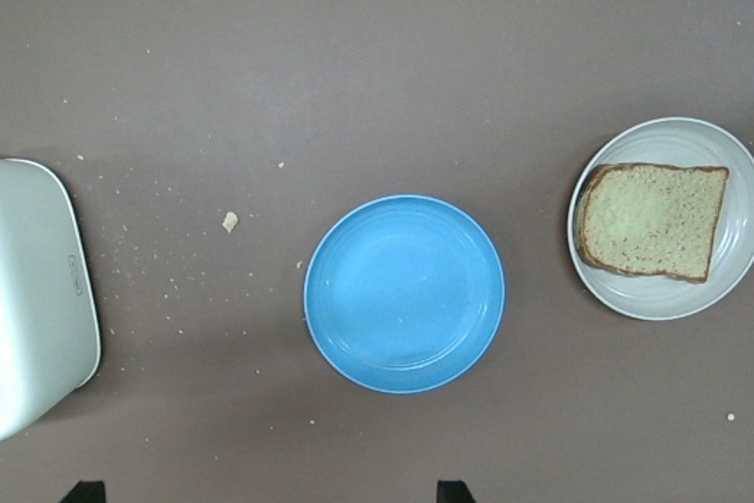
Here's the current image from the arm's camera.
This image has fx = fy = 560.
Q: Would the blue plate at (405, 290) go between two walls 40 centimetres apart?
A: yes
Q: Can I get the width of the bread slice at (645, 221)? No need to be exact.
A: around 14 centimetres
